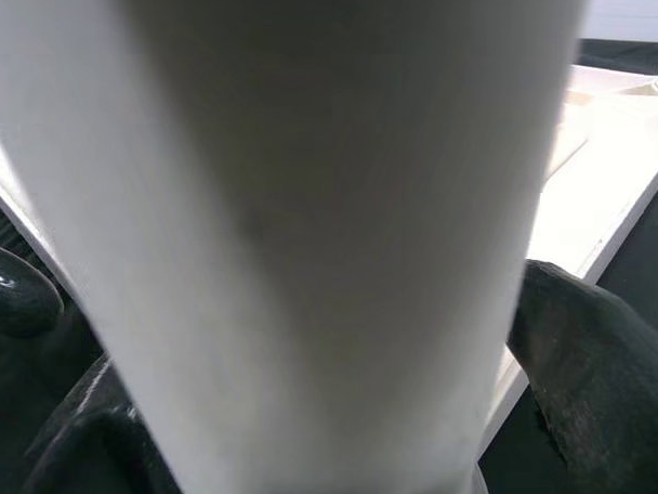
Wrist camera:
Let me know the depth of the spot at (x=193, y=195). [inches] Close to 1.8 inches.
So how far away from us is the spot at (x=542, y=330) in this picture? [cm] 6.9 centimetres from the camera.
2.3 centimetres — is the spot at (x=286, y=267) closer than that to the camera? nope
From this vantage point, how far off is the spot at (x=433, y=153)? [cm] 4.5 centimetres, roughly.
